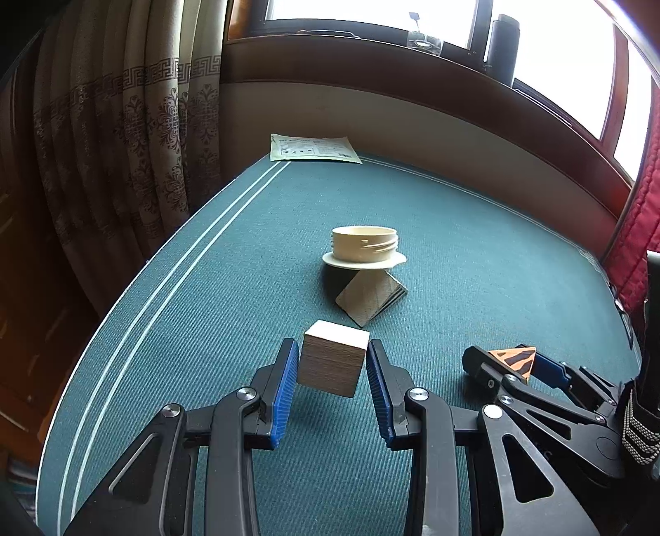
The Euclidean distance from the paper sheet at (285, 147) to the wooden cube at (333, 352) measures 371 mm.
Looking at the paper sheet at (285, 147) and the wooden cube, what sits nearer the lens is the wooden cube.
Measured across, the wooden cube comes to 29 mm.
